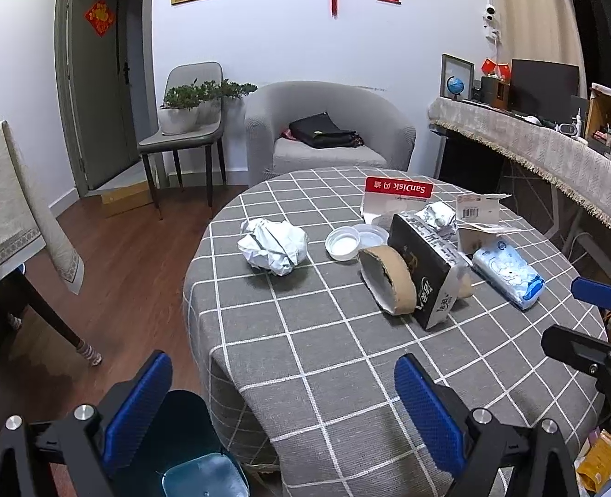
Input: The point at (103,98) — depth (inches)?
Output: About 68.7 inches.
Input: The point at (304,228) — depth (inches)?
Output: About 11.2 inches.
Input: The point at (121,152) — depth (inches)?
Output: About 85.8 inches.
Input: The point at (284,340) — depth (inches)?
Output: About 6.6 inches.
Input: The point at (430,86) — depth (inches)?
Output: About 56.4 inches.
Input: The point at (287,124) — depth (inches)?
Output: About 55.2 inches.
